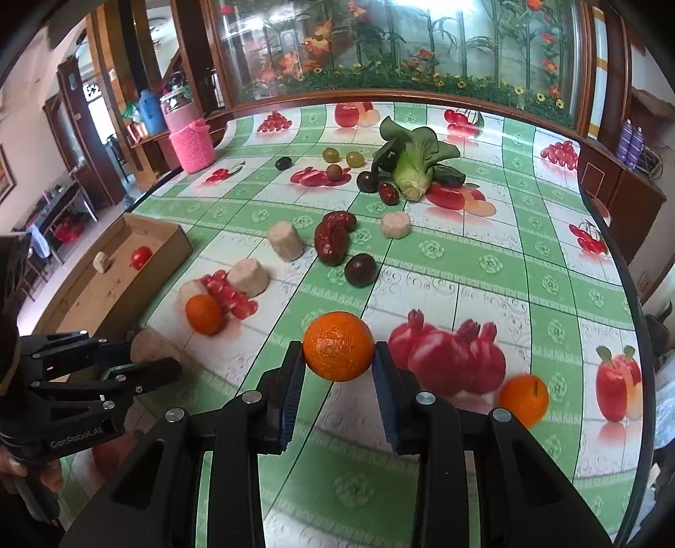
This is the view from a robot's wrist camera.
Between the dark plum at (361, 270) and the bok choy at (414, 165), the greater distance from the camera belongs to the bok choy.
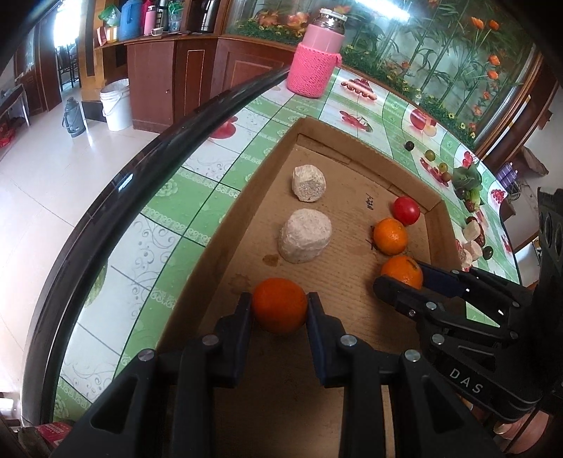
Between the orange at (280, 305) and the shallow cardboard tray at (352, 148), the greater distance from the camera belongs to the shallow cardboard tray.
